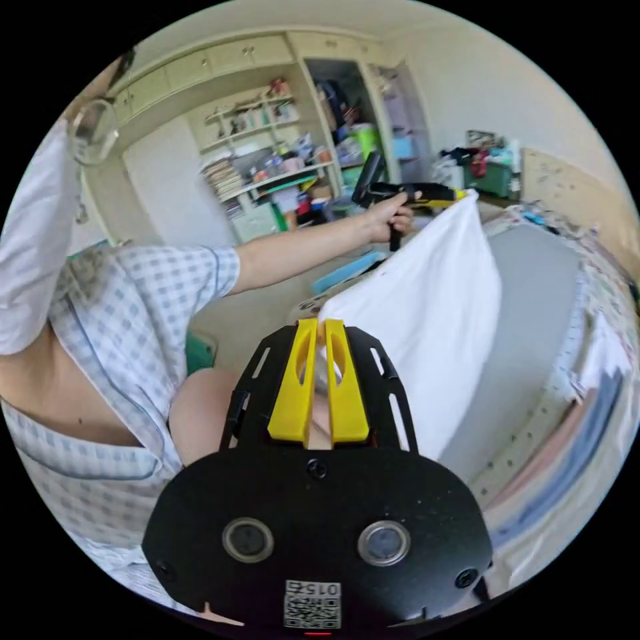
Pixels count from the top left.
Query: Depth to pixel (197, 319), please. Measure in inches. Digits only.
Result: 87.2
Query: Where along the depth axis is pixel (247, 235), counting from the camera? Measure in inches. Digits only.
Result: 84.4
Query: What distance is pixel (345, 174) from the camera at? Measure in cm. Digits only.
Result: 216.5
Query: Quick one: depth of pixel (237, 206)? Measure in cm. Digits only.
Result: 202.4
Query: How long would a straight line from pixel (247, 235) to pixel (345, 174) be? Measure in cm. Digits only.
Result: 162.9
